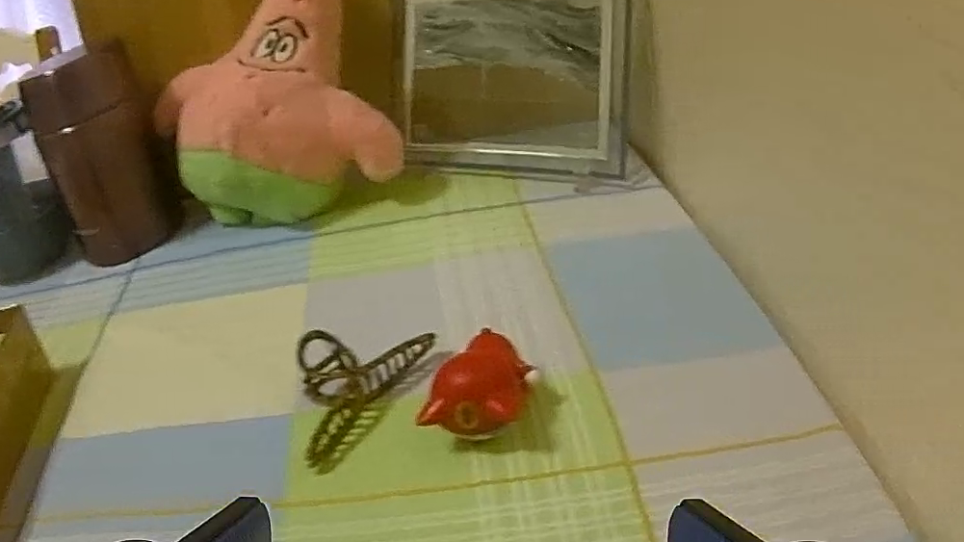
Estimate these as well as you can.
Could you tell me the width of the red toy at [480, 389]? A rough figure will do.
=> 5 cm
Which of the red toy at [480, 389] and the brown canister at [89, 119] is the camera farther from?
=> the brown canister
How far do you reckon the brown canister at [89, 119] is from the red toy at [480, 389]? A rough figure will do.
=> 44 cm
